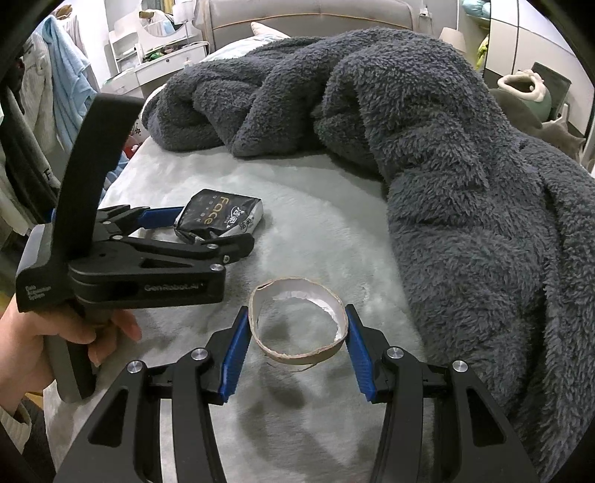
The depth of point x=208, y=167 is 27 centimeters.
From the viewpoint of this photo, point x=262, y=415 is 11 centimeters away.
Measured from the camera, point x=406, y=146 is 13 centimeters away.
The image puts point x=405, y=354 at a depth of 7 centimeters.
The camera is separated from point x=398, y=301 by 15 centimeters.
